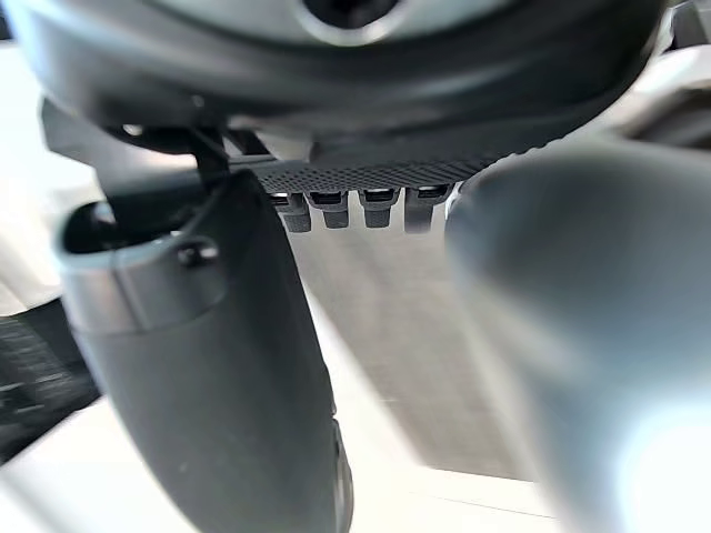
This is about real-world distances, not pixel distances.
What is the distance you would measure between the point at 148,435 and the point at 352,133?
5.7cm

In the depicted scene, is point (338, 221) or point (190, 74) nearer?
point (190, 74)

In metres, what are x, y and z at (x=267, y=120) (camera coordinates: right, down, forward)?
(-0.014, -0.023, 0.050)

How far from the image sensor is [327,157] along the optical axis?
0.067 meters

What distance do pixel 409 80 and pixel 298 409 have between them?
0.057 metres

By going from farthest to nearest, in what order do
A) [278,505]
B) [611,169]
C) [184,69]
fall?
[611,169] > [278,505] > [184,69]

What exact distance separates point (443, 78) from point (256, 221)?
0.035 meters

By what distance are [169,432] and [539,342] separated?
0.675ft

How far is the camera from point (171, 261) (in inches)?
1.63

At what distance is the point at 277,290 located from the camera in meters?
0.056

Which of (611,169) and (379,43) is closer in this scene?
(379,43)

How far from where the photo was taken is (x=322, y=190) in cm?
9.1

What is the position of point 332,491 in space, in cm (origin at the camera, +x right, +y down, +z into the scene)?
(-0.7, 4.8, 7.4)

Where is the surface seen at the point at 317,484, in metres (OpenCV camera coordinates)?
(-0.009, 0.043, 0.068)

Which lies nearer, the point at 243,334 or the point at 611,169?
the point at 243,334

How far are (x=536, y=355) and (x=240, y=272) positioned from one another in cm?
20.8

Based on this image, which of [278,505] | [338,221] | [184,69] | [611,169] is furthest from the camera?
[611,169]

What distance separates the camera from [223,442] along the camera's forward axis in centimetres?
5.3

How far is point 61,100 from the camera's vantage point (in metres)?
0.043

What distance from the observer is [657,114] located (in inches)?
8.47

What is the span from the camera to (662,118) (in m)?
0.213

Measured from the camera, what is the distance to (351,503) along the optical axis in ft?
0.279
